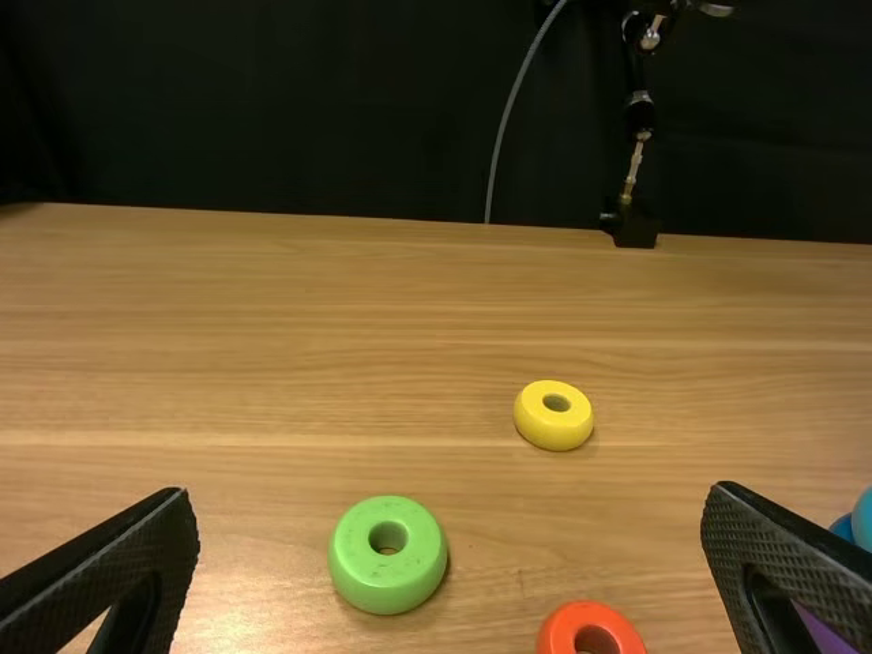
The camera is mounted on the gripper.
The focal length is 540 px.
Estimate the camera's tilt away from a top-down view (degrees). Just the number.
58
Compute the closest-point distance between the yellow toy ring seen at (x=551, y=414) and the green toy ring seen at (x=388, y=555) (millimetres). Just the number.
90
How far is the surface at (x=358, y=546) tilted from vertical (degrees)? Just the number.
88
